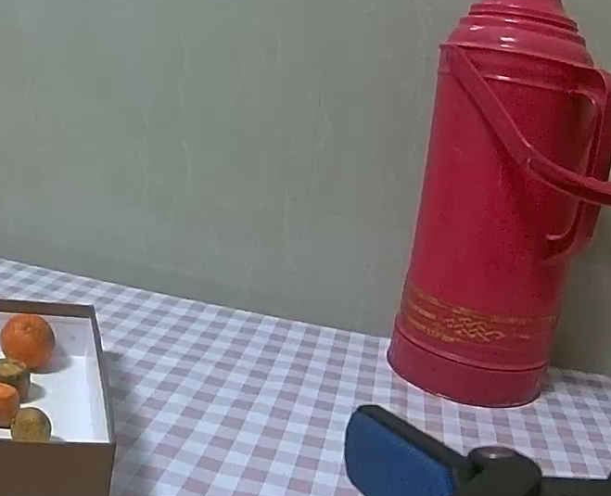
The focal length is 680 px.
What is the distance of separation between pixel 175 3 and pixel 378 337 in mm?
405

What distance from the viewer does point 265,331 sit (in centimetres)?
66.1

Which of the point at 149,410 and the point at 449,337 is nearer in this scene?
the point at 149,410

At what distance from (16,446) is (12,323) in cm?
18.7

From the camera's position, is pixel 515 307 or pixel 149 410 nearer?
pixel 149 410

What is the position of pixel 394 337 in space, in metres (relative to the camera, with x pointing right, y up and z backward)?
(0.084, -0.081, -0.634)

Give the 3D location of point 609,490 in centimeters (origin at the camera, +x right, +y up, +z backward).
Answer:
(4.3, -3.2, -8.3)

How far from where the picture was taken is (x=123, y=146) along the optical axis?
0.734m

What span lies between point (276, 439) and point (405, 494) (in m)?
0.371

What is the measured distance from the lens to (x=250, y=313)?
70.7 centimetres

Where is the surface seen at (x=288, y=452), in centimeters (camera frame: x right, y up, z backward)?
(-0.7, -13.7, -45.4)

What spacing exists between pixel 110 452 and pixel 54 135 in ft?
1.650

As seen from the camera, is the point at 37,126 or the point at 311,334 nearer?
the point at 311,334

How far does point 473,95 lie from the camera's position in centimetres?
52.5

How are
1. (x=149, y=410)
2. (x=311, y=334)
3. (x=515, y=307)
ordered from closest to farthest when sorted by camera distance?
(x=149, y=410), (x=515, y=307), (x=311, y=334)

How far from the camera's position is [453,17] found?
659 mm

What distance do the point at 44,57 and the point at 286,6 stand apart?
283mm

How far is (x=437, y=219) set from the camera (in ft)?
1.911

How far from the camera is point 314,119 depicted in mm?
700

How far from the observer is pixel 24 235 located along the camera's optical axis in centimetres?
77.3

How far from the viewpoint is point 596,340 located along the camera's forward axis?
2.292 feet

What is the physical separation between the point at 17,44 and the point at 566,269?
63.3cm

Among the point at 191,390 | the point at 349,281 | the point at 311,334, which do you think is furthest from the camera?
the point at 349,281
